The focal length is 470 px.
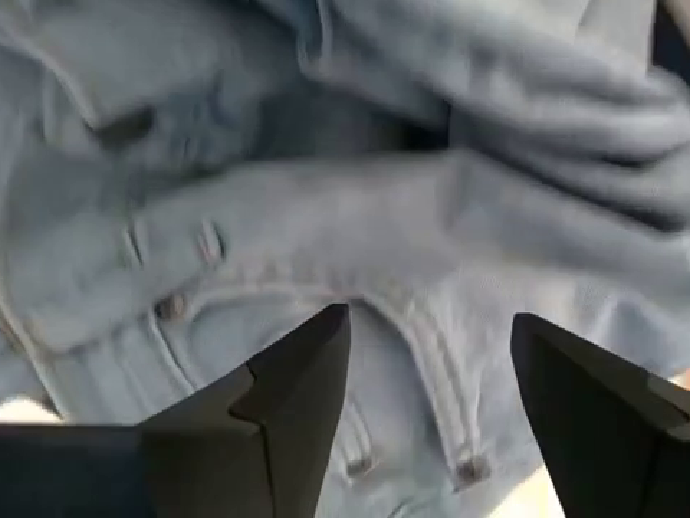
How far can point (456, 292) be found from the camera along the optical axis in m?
0.20

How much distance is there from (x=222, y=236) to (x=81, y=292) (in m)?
0.05

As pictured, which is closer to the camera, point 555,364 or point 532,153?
point 555,364

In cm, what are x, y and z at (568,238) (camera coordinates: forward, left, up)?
(20.1, -10.0, 0.9)

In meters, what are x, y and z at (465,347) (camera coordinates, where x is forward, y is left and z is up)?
(0.197, -0.052, -0.038)

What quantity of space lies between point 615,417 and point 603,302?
16.3 centimetres

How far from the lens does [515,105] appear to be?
0.18 meters

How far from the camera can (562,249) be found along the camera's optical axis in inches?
7.98

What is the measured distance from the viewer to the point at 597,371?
71mm

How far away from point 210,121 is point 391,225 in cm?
8.3

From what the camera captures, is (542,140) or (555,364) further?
(542,140)

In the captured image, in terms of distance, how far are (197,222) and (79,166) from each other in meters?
0.04

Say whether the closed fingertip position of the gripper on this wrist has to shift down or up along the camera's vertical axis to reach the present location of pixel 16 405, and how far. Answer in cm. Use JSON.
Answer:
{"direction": "down", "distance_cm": 2.9}

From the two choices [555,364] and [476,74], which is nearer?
[555,364]

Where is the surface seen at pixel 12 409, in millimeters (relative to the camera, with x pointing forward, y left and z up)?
(161, 108, -49)

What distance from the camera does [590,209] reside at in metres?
0.20

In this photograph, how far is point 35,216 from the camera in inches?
6.64

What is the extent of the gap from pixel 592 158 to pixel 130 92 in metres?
0.19

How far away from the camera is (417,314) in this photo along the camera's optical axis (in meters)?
0.19

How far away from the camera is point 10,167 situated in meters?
0.17

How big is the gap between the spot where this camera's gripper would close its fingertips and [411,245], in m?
0.09

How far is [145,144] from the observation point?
18.3cm

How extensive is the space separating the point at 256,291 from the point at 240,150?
0.193 ft

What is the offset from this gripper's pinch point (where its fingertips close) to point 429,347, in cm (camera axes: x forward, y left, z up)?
(8.7, -1.6, -1.8)

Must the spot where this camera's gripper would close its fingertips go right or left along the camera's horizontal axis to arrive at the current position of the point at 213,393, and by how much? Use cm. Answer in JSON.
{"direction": "left", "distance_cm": 3.9}
